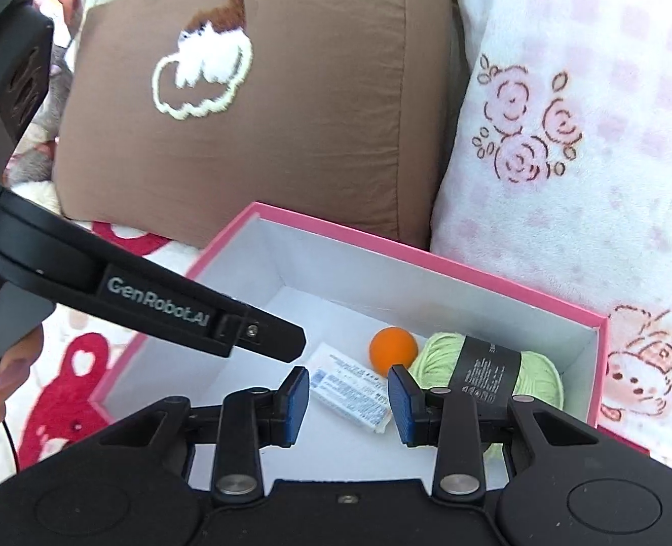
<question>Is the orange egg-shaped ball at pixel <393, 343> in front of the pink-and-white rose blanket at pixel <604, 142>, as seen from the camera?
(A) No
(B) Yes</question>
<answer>A</answer>
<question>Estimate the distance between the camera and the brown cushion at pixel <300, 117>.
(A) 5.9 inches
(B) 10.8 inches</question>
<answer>B</answer>
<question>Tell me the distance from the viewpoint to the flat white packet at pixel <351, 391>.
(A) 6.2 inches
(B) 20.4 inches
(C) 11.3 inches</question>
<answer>C</answer>
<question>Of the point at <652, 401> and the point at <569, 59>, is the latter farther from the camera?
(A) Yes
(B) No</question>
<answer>B</answer>
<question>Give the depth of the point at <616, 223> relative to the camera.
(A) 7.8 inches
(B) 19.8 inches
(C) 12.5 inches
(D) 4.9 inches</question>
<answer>A</answer>
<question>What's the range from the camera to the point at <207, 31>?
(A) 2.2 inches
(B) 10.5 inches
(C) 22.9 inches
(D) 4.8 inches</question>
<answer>B</answer>
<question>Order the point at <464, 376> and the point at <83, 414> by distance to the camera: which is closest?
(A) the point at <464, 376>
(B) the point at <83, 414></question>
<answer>A</answer>
